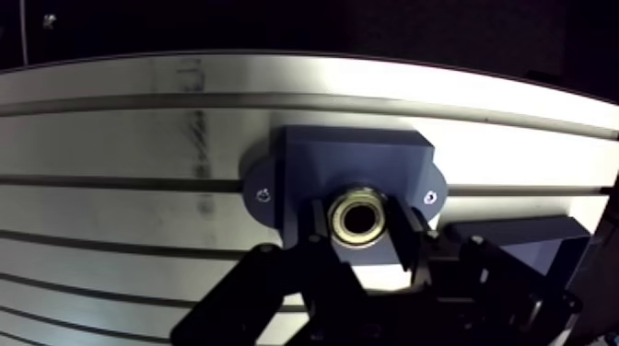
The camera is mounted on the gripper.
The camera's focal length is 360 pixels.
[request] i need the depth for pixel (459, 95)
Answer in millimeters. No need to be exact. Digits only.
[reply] 182
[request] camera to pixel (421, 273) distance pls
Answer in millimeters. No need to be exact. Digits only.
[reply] 123
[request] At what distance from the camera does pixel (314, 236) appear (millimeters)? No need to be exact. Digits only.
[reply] 137
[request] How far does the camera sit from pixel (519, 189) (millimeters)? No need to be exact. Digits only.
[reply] 217
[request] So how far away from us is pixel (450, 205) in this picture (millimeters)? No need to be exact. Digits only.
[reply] 213
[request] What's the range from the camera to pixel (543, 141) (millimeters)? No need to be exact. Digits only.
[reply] 196
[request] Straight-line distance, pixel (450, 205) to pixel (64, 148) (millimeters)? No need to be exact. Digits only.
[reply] 247
